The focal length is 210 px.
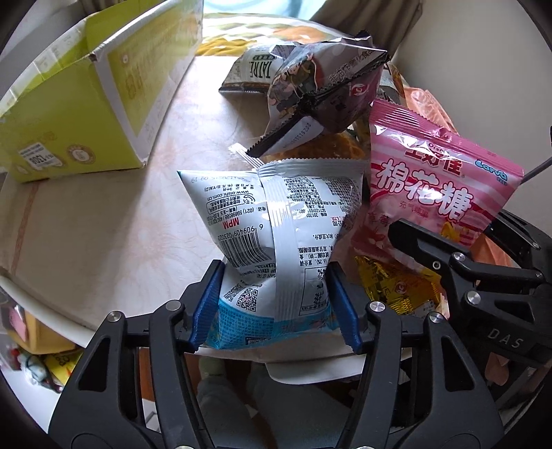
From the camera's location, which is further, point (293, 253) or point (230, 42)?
point (230, 42)

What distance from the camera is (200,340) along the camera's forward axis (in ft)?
0.224

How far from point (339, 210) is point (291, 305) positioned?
52 mm

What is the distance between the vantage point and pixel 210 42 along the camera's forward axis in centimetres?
63.3

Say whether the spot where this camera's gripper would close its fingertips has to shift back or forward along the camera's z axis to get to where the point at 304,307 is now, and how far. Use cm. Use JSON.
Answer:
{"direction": "back", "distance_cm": 3.2}

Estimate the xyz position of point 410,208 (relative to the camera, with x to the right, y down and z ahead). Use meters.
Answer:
(0.076, -0.002, 0.103)

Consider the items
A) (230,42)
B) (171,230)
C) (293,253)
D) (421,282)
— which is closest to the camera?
(293,253)

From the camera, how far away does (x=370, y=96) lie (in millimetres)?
110

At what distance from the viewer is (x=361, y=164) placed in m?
0.112

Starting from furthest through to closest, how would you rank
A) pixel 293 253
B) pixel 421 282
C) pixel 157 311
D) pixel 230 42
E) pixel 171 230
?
1. pixel 230 42
2. pixel 171 230
3. pixel 421 282
4. pixel 293 253
5. pixel 157 311

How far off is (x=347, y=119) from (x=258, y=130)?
12.4 centimetres

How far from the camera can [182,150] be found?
19.9cm

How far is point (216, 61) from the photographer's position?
0.277 meters

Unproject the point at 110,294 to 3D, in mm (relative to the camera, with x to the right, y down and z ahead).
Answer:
(-137, 69, 128)

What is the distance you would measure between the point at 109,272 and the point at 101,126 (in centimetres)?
11.8

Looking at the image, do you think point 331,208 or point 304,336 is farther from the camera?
point 304,336

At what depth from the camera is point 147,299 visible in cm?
13.5

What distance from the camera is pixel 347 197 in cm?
10.4

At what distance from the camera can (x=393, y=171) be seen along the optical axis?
0.105 metres

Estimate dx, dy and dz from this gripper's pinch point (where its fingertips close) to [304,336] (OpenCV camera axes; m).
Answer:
(0.023, 0.063, 0.014)

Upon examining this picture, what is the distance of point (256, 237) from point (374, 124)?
0.094 m

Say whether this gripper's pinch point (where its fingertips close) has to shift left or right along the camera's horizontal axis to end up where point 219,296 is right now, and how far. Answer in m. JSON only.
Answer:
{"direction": "left", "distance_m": 0.028}

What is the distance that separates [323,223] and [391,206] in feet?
0.146

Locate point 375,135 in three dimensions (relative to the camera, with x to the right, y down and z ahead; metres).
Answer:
(0.058, -0.044, 0.108)

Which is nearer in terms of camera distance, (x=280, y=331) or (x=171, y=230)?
(x=280, y=331)

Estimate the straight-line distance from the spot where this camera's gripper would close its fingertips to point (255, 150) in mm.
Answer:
81

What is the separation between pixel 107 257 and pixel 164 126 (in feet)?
0.505
